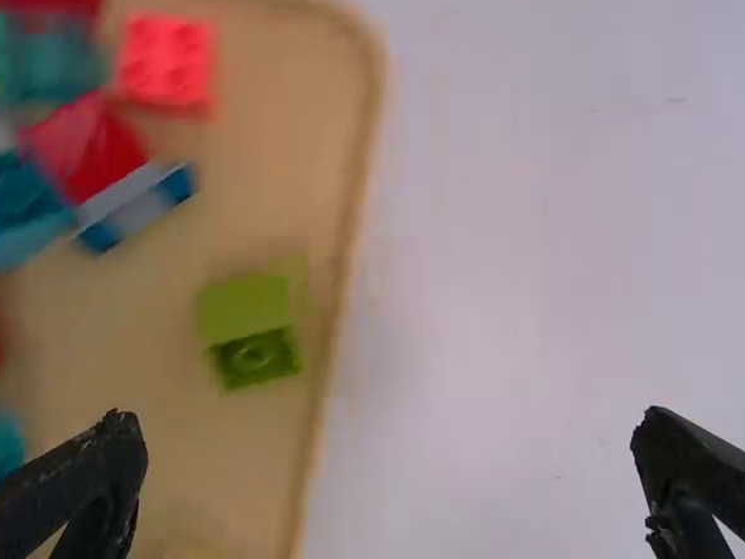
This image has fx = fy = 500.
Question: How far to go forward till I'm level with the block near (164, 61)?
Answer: The fingertips would draw level with the block near (164, 61) after a forward move of 133 millimetres.

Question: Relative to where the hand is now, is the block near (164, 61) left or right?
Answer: Measured against the claw, the block near (164, 61) lies left.

